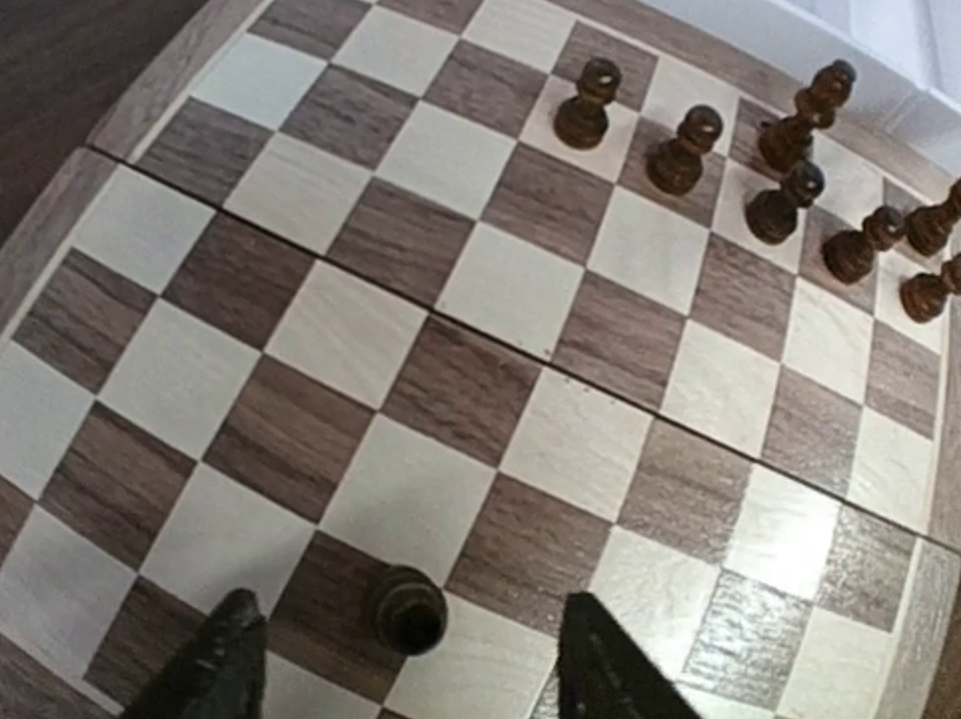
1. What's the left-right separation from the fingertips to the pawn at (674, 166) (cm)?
Right: 7.2 centimeters
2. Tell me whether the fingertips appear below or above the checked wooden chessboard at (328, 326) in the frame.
Below
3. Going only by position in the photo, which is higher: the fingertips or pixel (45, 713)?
The fingertips
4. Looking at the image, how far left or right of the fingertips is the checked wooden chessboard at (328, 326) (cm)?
Left: 2.1 centimeters
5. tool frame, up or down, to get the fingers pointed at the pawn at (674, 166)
Up
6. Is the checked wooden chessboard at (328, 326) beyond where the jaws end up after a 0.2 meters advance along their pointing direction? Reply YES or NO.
NO
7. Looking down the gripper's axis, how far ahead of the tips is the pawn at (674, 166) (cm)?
11.0 centimeters
